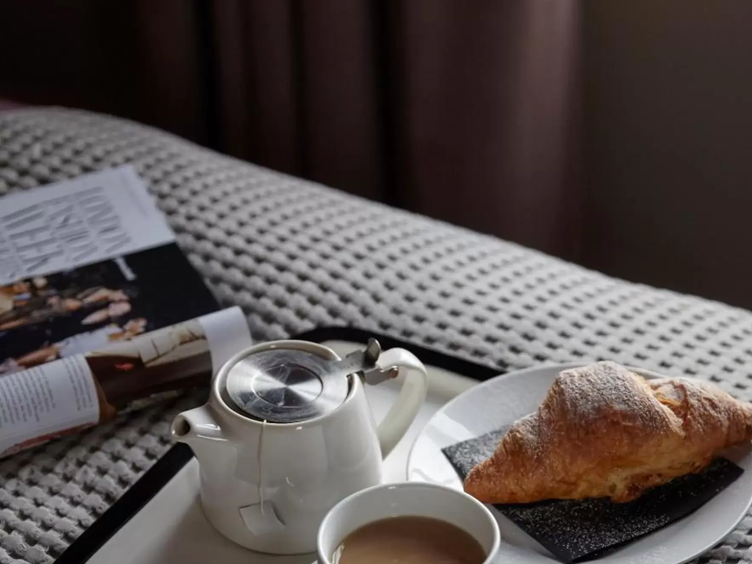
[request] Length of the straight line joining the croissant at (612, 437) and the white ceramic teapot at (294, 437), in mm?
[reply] 173 mm
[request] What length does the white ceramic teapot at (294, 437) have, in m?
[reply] 0.139 m
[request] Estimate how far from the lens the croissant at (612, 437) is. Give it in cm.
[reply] 102.0 cm
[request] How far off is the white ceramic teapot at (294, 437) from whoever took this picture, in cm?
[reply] 99.3 cm
